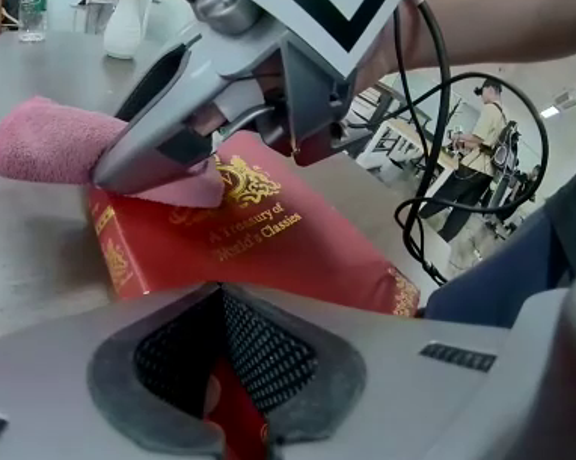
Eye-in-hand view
Prompt: Find the depth of the spot at (187,243). Use meters.
Response: 0.125

Prompt: Work out how far the spot at (33,112) is from the camera's viewpoint. Use meters.
Response: 0.066

Prompt: How far is it from the spot at (249,335) over to the spot at (306,201) (meters)?
Response: 0.147

Prompt: Guess how far the spot at (306,201) is from the lens. Use meters.
Response: 0.209

Prompt: Depth estimate for the spot at (198,70), please. Use meters.
Response: 0.083

Prompt: I need to know which is nearer the camera, the spot at (89,50) or the spot at (297,131).
Response: spot at (297,131)

Prompt: For this image, determine the depth of the spot at (249,335). Use meters.
Response: 0.079

